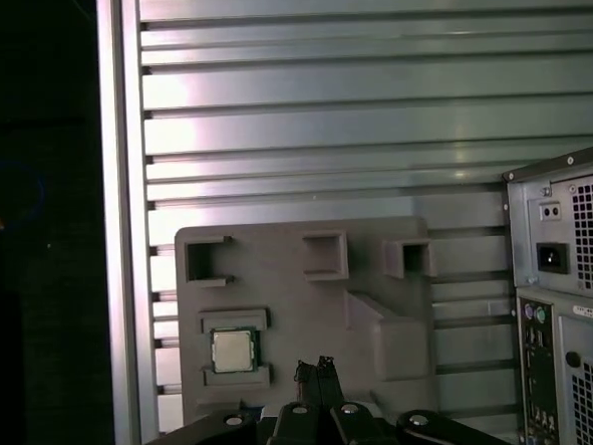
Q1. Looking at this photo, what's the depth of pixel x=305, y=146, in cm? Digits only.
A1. 35.3

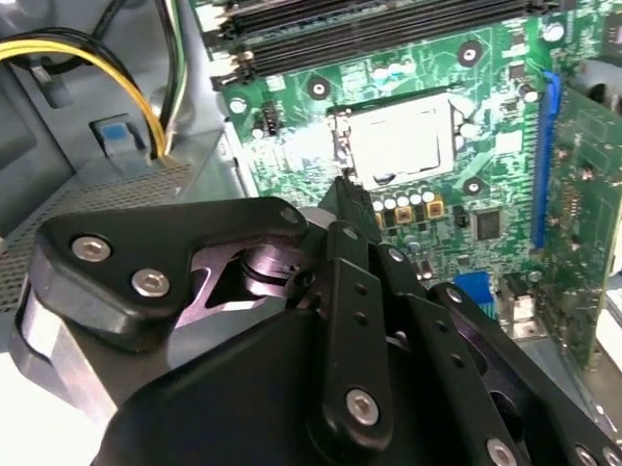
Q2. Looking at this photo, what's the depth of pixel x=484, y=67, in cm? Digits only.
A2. 20.2

